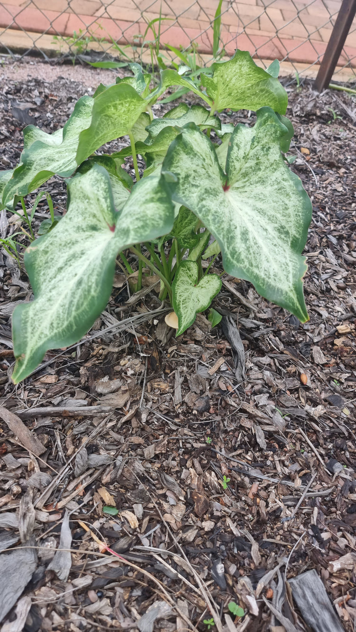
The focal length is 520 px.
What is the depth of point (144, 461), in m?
0.534
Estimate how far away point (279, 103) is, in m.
0.535
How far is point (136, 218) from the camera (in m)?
0.392
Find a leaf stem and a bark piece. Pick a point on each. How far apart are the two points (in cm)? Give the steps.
Leaf stem: at (152, 268), depth ~ 55.8 cm
Bark piece: at (62, 552), depth ~ 46.6 cm
Difference across the image ~ 27.2 cm
Depth difference = 55.8 - 46.6 = 9.2 cm
Distance = sqrt(difference across the image**2 + depth difference**2) = sqrt(27.2**2 + 9.2**2) = 28.7 cm
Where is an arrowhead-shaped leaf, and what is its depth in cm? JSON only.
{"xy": [83, 263], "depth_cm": 41.7}
